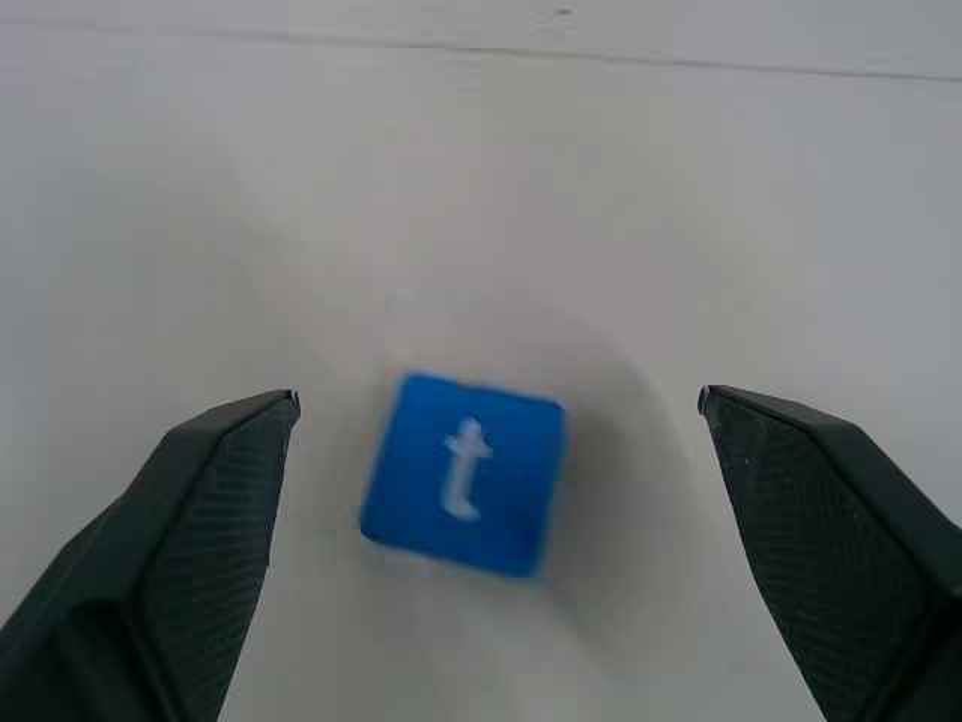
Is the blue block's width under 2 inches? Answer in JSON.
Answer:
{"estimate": true}
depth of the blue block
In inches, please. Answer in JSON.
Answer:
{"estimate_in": 4.0}
